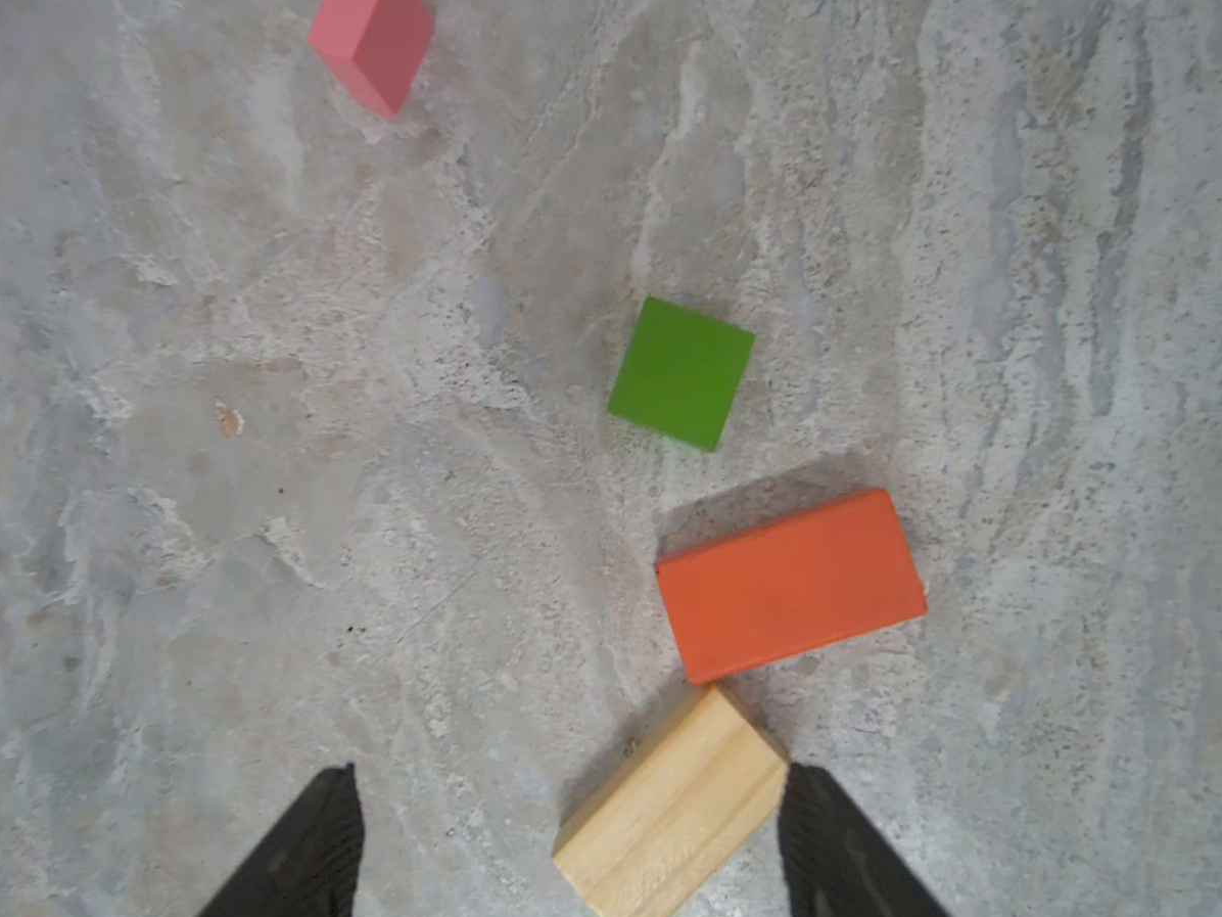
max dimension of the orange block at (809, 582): 0.060 meters
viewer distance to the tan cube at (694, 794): 0.173 meters
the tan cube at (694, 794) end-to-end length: 0.060 meters
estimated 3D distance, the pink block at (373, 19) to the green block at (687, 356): 0.117 meters
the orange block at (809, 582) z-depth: 0.170 meters
